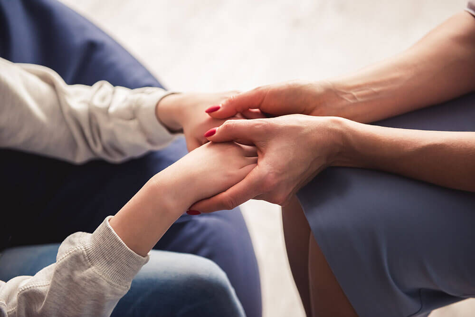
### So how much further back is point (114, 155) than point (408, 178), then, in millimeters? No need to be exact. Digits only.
204

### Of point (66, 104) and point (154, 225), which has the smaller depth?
point (154, 225)

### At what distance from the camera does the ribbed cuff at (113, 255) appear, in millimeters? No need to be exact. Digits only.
689

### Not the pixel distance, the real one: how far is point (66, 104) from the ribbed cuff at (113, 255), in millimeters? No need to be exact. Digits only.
300

